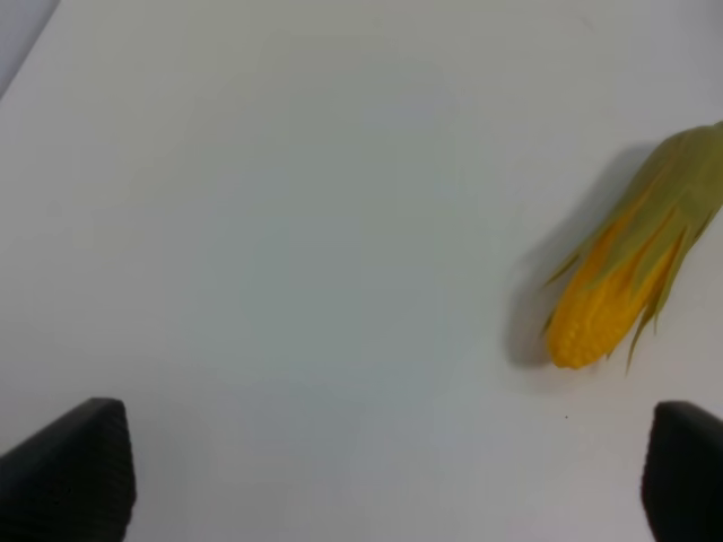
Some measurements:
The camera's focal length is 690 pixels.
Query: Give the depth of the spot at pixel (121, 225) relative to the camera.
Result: 0.404 metres.
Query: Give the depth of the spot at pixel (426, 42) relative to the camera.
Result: 0.464 metres.
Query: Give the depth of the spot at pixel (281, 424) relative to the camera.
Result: 0.354 metres.
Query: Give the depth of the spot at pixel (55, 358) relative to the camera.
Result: 0.370 metres.
